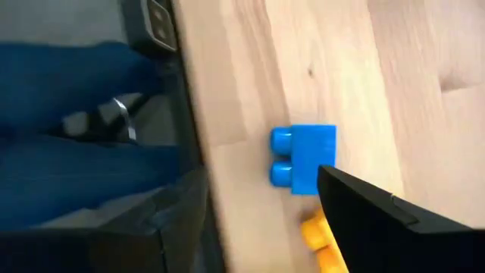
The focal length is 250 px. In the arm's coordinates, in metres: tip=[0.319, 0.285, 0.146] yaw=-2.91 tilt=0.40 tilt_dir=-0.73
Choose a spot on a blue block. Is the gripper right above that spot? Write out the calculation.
Blue block: pixel (303, 158)
Spot straight below the gripper: (284, 153)
Gap right in the picture ≈ 0.017 m
Gap up in the picture ≈ -0.004 m
Picture right, in the arm's axes = (cos(yaw), sin(yaw)) = (cos(-2.91), sin(-2.91)) = (-0.973, -0.230)
Picture up, in the arm's axes = (-sin(yaw), cos(yaw)) = (0.230, -0.973)
Move = gap right * picture right + gap up * picture up = 0.017 * (-0.973, -0.230) + (-0.004) * (0.230, -0.973) = (-0.017, 0.000) m
New position = tip + move = (0.319, 0.285) + (-0.017, 0.000) = (0.302, 0.285) m
Distance to move = sqrt((-0.017)^2 + 0.000^2) = 0.017 m
Lined up (within 0.02 m)? 0.017 < 0.02, so yes
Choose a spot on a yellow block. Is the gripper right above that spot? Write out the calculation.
Yellow block: pixel (320, 235)
Spot straight below the gripper: (284, 153)
Gap right in the picture ≈ 0.032 m
Gap up in the picture ≈ -0.074 m
Picture right, in the arm's axes = (cos(yaw), sin(yaw)) = (cos(-2.91), sin(-2.91)) = (-0.973, -0.230)
Picture up, in the arm's axes = (-sin(yaw), cos(yaw)) = (0.230, -0.973)
Move = gap right * picture right + gap up * picture up = 0.032 * (-0.973, -0.230) + (-0.074) * (0.230, -0.973) = (-0.048, 0.065) m
New position = tip + move = (0.319, 0.285) + (-0.048, 0.065) = (0.271, 0.350) m
Distance to move = sqrt((-0.048)^2 + 0.065^2) = 0.081 m
Lined up (within 0.02 m)? 0.081 >= 0.02, so no
